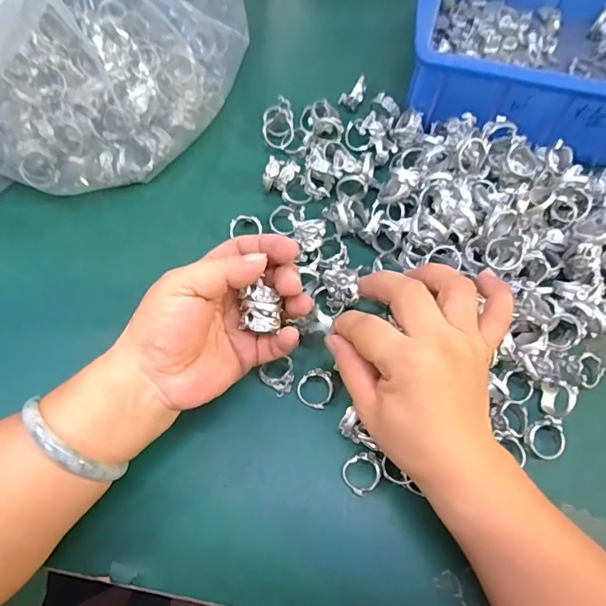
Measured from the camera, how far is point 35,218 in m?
0.377

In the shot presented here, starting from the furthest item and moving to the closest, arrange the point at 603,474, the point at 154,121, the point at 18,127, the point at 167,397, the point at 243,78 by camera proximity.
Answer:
1. the point at 243,78
2. the point at 154,121
3. the point at 18,127
4. the point at 603,474
5. the point at 167,397

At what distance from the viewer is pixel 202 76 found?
41.5cm

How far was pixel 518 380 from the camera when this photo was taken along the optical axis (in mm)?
331

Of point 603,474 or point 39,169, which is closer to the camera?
point 603,474

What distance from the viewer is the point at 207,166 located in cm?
40.6

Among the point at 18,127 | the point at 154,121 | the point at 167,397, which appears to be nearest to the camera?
the point at 167,397

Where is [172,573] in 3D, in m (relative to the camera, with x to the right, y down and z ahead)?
(-0.084, 0.174, 0.265)

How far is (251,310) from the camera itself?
0.279m

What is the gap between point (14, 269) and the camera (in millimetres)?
354

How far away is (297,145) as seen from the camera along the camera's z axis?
16.19 inches

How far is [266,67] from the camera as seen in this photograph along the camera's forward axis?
0.459 m

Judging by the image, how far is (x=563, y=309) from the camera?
0.338 meters

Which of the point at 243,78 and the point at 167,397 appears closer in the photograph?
the point at 167,397

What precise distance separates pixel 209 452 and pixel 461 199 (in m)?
0.247

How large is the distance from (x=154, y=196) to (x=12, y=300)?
0.140 m

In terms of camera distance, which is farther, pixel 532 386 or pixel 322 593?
pixel 532 386

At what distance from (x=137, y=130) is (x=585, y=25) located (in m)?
0.408

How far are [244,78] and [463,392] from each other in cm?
35.2

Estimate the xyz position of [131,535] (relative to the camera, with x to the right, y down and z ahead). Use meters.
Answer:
(-0.112, 0.153, 0.271)

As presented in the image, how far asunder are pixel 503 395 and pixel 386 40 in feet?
1.140

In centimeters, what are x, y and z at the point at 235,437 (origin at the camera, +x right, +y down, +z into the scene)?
(-4.8, 9.5, 30.4)

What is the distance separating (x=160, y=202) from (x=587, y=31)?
412 millimetres
